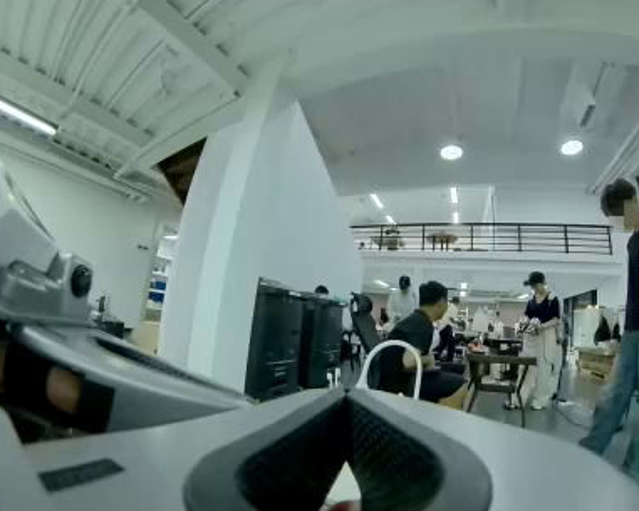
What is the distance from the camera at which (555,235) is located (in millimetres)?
4647

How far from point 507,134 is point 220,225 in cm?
655.6

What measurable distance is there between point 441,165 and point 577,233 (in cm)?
393.5

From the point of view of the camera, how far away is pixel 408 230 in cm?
694.8

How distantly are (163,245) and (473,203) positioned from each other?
7.424 metres

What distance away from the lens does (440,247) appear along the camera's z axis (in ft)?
21.141

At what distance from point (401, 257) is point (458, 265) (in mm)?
1517

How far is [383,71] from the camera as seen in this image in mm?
1352

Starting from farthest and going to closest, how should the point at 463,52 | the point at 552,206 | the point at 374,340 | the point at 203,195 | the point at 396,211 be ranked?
the point at 396,211
the point at 552,206
the point at 203,195
the point at 374,340
the point at 463,52

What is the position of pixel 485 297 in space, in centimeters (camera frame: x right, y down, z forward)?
(405.0, 100.6, 536.3)

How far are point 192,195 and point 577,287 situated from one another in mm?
7785

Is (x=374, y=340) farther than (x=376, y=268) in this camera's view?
No

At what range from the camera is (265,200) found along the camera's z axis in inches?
58.83

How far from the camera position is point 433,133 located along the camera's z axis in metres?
5.396

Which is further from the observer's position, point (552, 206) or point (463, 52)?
point (552, 206)

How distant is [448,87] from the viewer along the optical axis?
13.775 feet

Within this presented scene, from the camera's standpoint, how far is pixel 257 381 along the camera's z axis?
1594mm

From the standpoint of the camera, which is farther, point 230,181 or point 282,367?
point 282,367

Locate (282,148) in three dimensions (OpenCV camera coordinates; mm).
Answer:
(-248, -699, 1603)

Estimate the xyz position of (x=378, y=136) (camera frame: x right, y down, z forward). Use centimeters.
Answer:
(140.4, -298.3, 590.2)

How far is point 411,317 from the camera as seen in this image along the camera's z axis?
1.590 meters

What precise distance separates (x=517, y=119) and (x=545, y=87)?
3.376ft

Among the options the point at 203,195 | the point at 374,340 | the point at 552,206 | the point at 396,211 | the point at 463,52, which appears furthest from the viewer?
the point at 396,211
